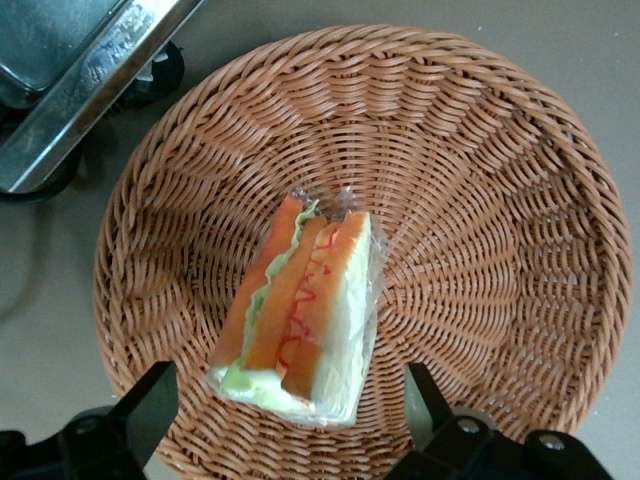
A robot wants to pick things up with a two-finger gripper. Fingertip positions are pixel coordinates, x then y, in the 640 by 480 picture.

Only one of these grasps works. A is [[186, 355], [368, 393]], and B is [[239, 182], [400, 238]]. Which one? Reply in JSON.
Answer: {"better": "A", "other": "slips"}

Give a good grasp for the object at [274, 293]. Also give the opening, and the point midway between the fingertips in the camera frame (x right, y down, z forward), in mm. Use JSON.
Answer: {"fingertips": [[215, 407], [380, 310]], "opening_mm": 80, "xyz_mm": [-11, 47, 158]}

